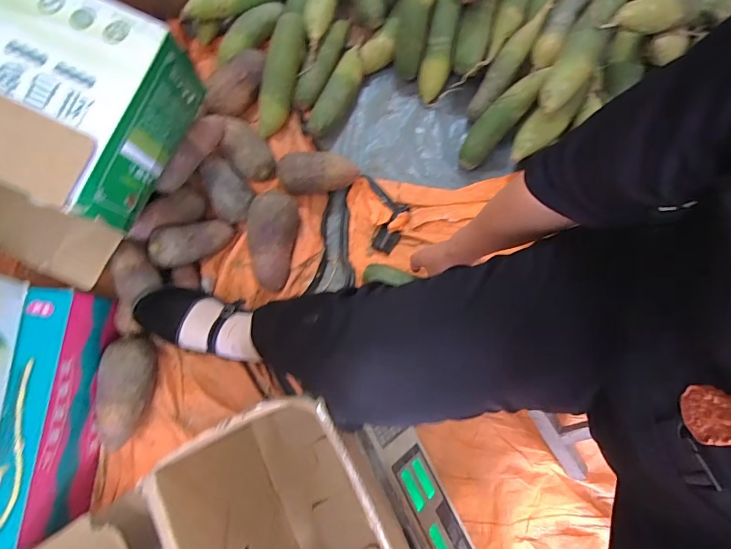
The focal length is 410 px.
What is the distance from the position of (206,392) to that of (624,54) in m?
0.942

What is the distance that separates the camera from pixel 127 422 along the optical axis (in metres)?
0.616

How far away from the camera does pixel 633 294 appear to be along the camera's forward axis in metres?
0.306

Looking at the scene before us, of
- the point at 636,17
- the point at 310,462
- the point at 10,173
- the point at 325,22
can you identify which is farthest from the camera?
the point at 325,22

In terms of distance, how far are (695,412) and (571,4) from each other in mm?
713

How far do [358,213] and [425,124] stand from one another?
234 mm

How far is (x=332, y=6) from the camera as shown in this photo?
0.755 meters

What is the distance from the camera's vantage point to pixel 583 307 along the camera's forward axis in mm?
326

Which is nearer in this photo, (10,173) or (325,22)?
(10,173)

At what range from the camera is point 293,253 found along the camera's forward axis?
69.9 centimetres

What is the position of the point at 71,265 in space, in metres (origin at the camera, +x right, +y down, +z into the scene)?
(-0.431, -0.014, 0.594)

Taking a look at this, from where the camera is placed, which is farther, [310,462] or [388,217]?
[388,217]

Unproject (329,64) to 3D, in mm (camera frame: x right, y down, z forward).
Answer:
(-68, -402, 776)

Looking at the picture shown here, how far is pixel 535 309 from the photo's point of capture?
1.078 ft

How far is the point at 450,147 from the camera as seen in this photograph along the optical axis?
0.798 meters

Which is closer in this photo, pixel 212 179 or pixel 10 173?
pixel 10 173

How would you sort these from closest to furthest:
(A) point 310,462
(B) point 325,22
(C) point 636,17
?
1. (A) point 310,462
2. (C) point 636,17
3. (B) point 325,22

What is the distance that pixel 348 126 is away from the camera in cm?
81.2

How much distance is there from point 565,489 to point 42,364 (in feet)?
2.652

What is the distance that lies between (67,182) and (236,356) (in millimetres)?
304

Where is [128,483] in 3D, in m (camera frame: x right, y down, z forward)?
(-0.370, 0.328, 0.635)

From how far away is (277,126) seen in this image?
74.9cm

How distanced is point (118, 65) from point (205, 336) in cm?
37.0
